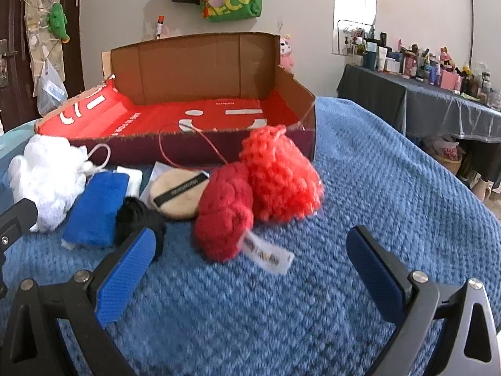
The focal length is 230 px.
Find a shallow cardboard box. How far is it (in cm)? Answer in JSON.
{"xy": [208, 66], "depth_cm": 42.6}
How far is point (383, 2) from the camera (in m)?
1.05
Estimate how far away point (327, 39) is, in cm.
121.6
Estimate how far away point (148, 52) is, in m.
0.40
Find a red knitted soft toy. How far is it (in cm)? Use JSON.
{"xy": [286, 184], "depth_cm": 14.6}
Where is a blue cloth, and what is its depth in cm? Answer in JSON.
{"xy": [90, 222], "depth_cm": 14.5}
